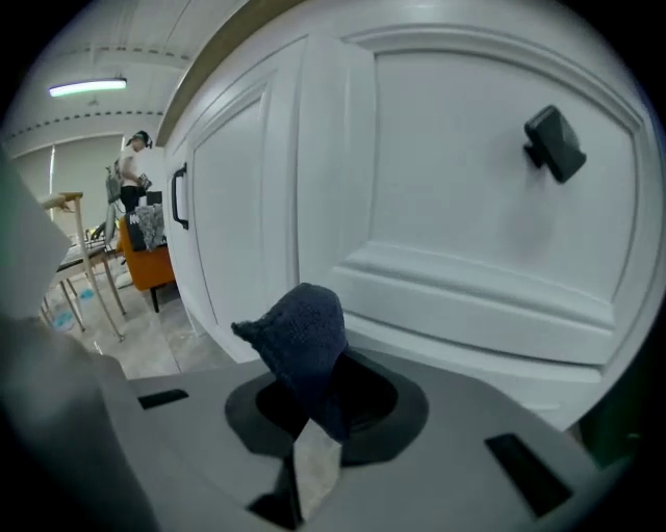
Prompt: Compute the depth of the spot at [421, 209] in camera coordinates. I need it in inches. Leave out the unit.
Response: 2.5

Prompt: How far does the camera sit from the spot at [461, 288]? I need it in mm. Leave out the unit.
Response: 63

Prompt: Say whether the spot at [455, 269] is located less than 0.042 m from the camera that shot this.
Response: No

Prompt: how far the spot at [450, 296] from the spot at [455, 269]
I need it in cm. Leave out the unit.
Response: 1.4

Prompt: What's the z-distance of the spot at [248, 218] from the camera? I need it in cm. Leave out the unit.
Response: 12.6

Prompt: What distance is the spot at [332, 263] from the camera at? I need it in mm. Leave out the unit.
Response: 95

